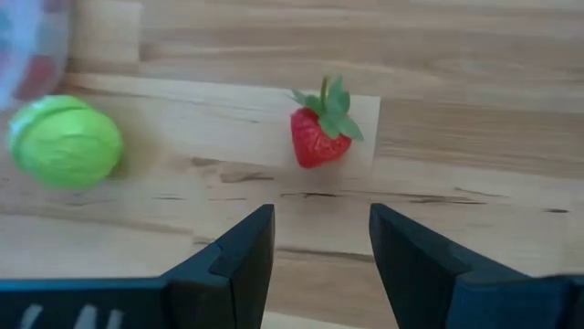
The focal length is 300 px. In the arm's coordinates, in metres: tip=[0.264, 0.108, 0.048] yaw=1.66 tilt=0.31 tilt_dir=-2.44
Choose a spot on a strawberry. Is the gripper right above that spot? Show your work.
Strawberry: pixel (319, 137)
Where the gripper would land: (336, 187)
Offset right in the picture ≈ -0.006 m
Offset up in the picture ≈ 0.029 m
Picture right, in the arm's axes = (cos(yaw), sin(yaw)) = (cos(1.66), sin(1.66)) = (-0.089, 0.996)
Picture up, in the arm's axes = (-sin(yaw), cos(yaw)) = (-0.996, -0.089)
Move = offset right · picture right + offset up · picture up = -0.006 · (-0.089, 0.996) + 0.029 · (-0.996, -0.089) = (-0.028, -0.009) m
Goal = tip + move = (0.264, 0.108) + (-0.028, -0.009) = (0.236, 0.099) m
Distance to move = √((-0.028)² + (-0.009)²) = 0.029 m
Lined up (within 0.02 m)? 0.029 ≥ 0.02, so no
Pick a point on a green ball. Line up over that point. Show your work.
Green ball: pixel (67, 141)
Where the gripper would land: (336, 187)
Offset right in the picture ≈ -0.132 m
Offset up in the picture ≈ 0.027 m
Picture right, in the arm's axes = (cos(yaw), sin(yaw)) = (cos(1.66), sin(1.66)) = (-0.089, 0.996)
Picture up, in the arm's axes = (-sin(yaw), cos(yaw)) = (-0.996, -0.089)
Move = offset right · picture right + offset up · picture up = -0.132 · (-0.089, 0.996) + 0.027 · (-0.996, -0.089) = (-0.015, -0.134) m
Goal = tip + move = (0.264, 0.108) + (-0.015, -0.134) = (0.249, -0.026) m
Distance to move = √((-0.015)² + (-0.134)²) = 0.135 m
Lined up to begin with (within 0.02 m)? 0.135 ≥ 0.02, so no
